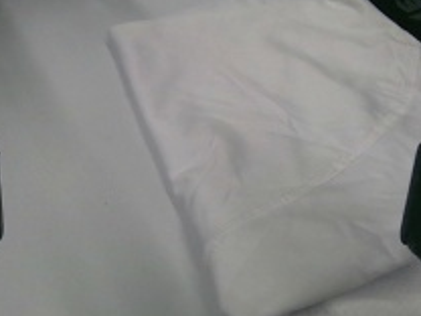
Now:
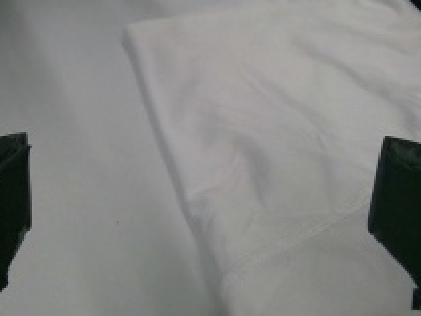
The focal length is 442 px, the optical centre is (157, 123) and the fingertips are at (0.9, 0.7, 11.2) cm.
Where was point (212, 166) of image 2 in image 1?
[192, 149]
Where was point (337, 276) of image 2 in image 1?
[307, 236]
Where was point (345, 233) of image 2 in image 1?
[314, 202]
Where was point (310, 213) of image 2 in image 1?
[283, 186]
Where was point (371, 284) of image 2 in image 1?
[338, 241]
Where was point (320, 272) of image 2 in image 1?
[293, 233]
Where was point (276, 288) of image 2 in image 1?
[253, 248]
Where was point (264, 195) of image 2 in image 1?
[241, 172]
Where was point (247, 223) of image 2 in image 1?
[226, 197]
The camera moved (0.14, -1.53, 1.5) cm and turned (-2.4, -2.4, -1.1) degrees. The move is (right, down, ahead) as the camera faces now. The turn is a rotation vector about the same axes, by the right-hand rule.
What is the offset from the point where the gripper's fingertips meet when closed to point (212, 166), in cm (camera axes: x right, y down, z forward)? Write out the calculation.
Same point in image 1: (192, 149)
Lens distortion: small
With the camera's turn undone = (192, 149) rotated by (2.4, 2.4, 1.1) degrees = (210, 131)
Parallax in y = 131 - 166 = -35 px
Pixels from centre = 131 - 123 = 8 px
Depth = (focal length · move down - pixels from centre · move ahead) / parallax = (442 · (-1.53) - 8 · 1.5) / (-35) = (-676.26 - 12) / (-35) = -688.26 / (-35) = 19.7 cm
Right of the camera = (x - centre x) · depth / focal length = (212 - 157) · 19.7 / 442 = 2.5 cm
Down from the camera = (y - centre y) · depth / focal length = (166 - 123) · 19.7 / 442 = 1.9 cm
Offset = (right, down, depth) - fingertips = (2.5, 1.9, 19.7) - (0.9, 0.7, 11.2) = (1.6, 1.2, 8.5) cm
Would closing now pinch that exact spot? no
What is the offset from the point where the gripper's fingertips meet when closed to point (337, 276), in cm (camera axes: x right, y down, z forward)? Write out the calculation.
Same point in image 1: (307, 236)
Lens distortion: small
With the camera's turn undone = (307, 236) rotated by (2.4, 2.4, 1.1) degrees = (324, 221)
Parallax in y = 221 - 276 = -55 px
Pixels from centre = 221 - 123 = 98 px
Depth = (focal length · move down - pixels from centre · move ahead) / parallax = (442 · (-1.53) - 98 · 1.5) / (-55) = (-676.26 - 147) / (-55) = -823.26 / (-55) = 15.0 cm
Right of the camera = (x - centre x) · depth / focal length = (337 - 157) · 15.0 / 442 = 6.1 cm
Down from the camera = (y - centre y) · depth / focal length = (276 - 123) · 15.0 / 442 = 5.2 cm
Offset = (right, down, depth) - fingertips = (6.1, 5.2, 15.0) - (0.9, 0.7, 11.2) = (5.2, 4.5, 3.8) cm
Would closing now pinch that exact spot? no
